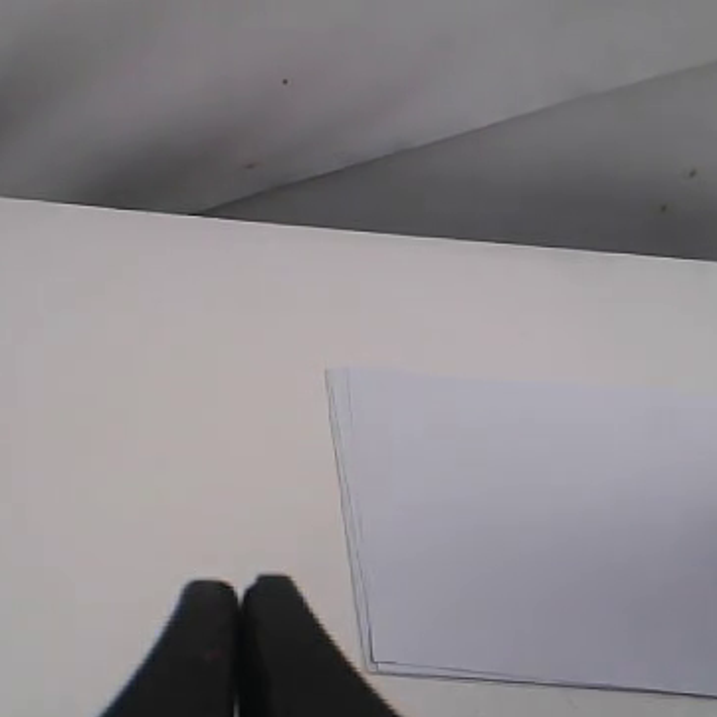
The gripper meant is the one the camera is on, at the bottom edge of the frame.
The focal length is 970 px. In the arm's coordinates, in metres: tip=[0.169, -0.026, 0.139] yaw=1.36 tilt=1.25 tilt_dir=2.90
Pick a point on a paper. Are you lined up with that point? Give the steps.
Paper: at (575, 535)
Where the gripper would land, going straight down: below the picture
Offset right in the picture ~ 0.165 m
Offset up in the picture ~ 0.223 m
Picture right, in the arm's axes = (cos(yaw), sin(yaw)) = (cos(1.36), sin(1.36)) = (0.209, 0.978)
Picture up, in the arm's axes = (-sin(yaw), cos(yaw)) = (-0.978, 0.209)
Move = offset right * picture right + offset up * picture up = 0.165 * (0.209, 0.978) + 0.223 * (-0.978, 0.209) = (-0.184, 0.208) m
Goal = tip + move = (0.169, -0.026) + (-0.184, 0.208) = (-0.015, 0.182) m
Distance to move = sqrt((-0.184)**2 + 0.208**2) = 0.278 m
Lined up (within 0.02 m)? 0.278 >= 0.02, so no
